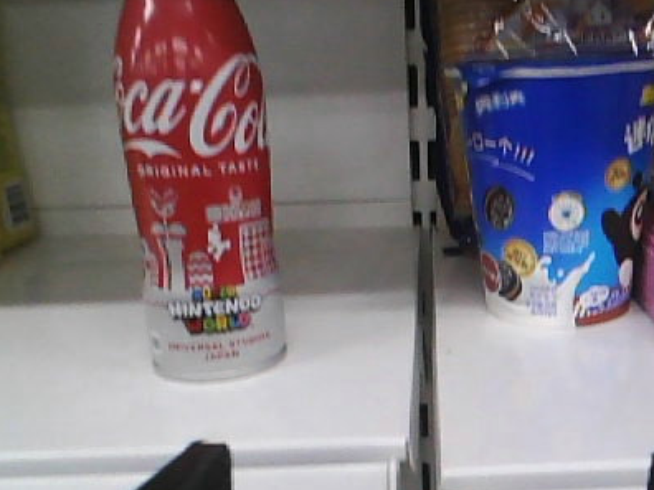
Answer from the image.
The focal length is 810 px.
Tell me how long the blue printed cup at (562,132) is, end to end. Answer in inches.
Roughly 4 in.
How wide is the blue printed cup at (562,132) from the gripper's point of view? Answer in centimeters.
Approximately 7 cm.
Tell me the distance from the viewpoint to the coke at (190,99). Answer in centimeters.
28 cm from the camera.
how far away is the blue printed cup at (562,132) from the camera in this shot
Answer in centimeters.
I'd say 32 cm.
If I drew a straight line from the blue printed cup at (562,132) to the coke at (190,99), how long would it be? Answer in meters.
About 0.14 m apart.
